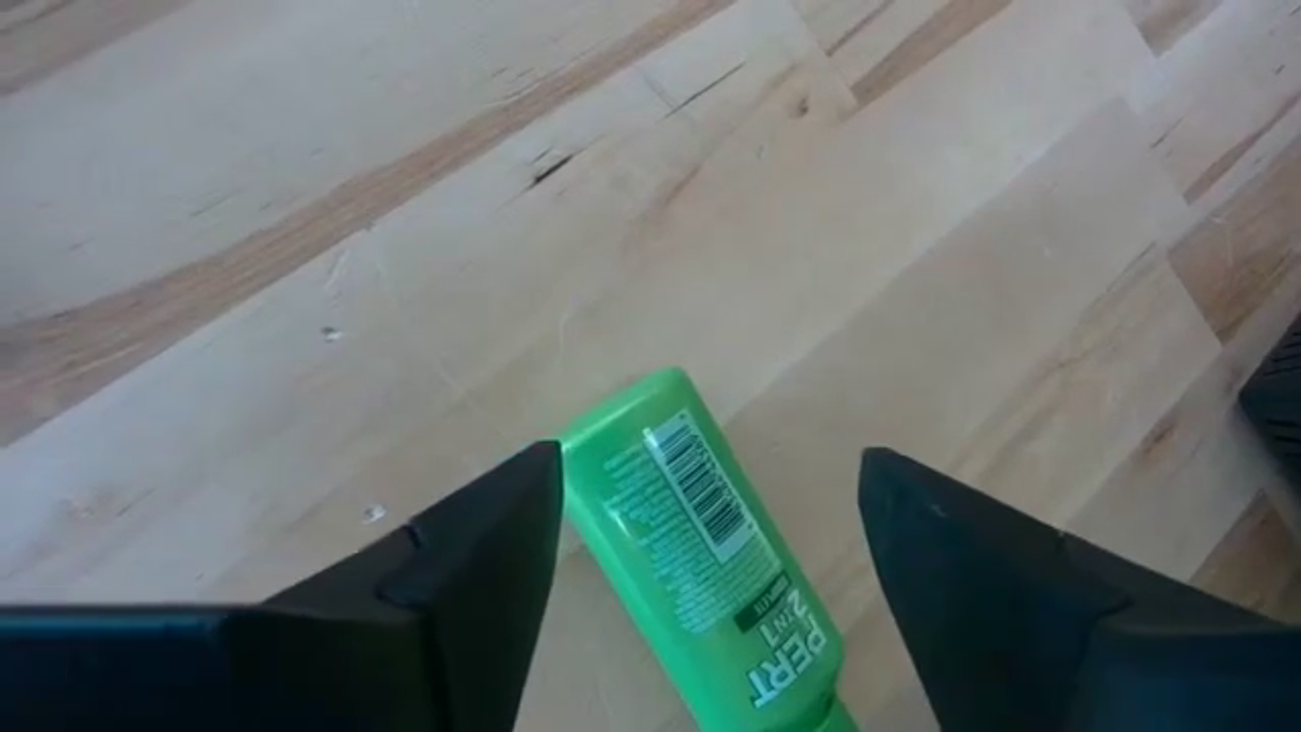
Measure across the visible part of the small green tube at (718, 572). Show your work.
True span ≈ 3.7 cm
Edges: (634, 622), (782, 535)
Span in pixels = √((782 − 634)² + (622 − 535)²) = 172 px
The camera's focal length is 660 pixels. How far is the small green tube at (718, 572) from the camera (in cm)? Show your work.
Depth = focal length × true span / span in pixels = 660 × 3.7 / 172 = 14.2 cm
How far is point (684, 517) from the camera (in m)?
0.135
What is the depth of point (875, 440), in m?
0.178
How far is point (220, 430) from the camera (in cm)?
13.5
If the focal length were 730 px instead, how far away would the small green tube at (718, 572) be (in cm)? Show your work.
Depth = focal length × true span / span in pixels = 730 × 3.7 / 172 = 15.7 cm
